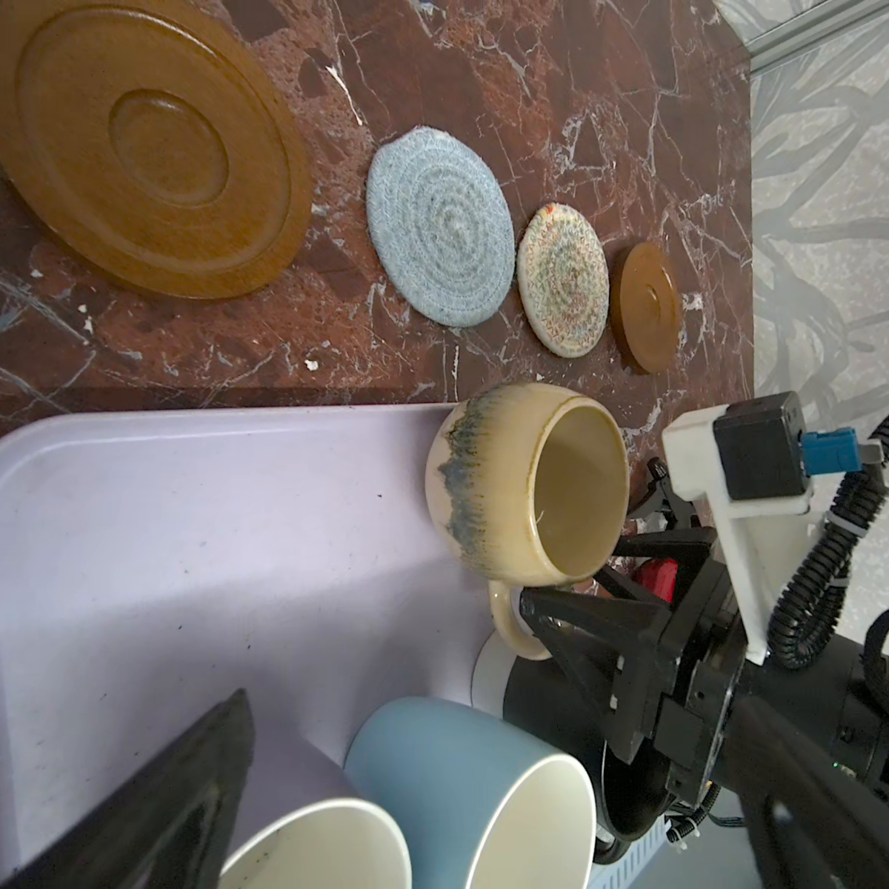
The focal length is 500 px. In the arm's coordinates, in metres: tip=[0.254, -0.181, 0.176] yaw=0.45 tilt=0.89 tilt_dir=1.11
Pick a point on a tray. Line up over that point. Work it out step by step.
Tray: at (177, 557)
Spot straight below the gripper: (208, 582)
Error right in the image ≈ -0.012 m
Error up in the image ≈ 0.011 m
Image right, in the arm's axes = (cos(yaw), sin(yaw)) = (cos(0.45), sin(0.45)) = (0.900, 0.435)
Image up, in the arm's axes = (-sin(yaw), cos(yaw)) = (-0.435, 0.900)
Move = error right · image right + error up · image up = -0.012 · (0.900, 0.435) + 0.011 · (-0.435, 0.900) = (-0.016, 0.005) m
Target = tip + move = (0.254, -0.181) + (-0.016, 0.005) = (0.238, -0.176) m
Length of the move = √((-0.016)² + 0.005²) = 0.017 m
Lined up to begin with (within 0.02 m)? 0.017 < 0.02, so yes
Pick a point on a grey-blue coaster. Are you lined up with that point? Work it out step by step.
Grey-blue coaster: at (439, 217)
Spot straight below the gripper: (208, 582)
Error right in the image ≈ 0.116 m
Error up in the image ≈ 0.180 m
Image right, in the arm's axes = (cos(yaw), sin(yaw)) = (cos(0.45), sin(0.45)) = (0.900, 0.435)
Image up, in the arm's axes = (-sin(yaw), cos(yaw)) = (-0.435, 0.900)
Move = error right · image right + error up · image up = 0.116 · (0.900, 0.435) + 0.180 · (-0.435, 0.900) = (0.026, 0.212) m
Target = tip + move = (0.254, -0.181) + (0.026, 0.212) = (0.280, 0.031) m
Length of the move = √(0.026² + 0.212²) = 0.214 m
Lined up (within 0.02 m)? 0.214 ≥ 0.02, so no
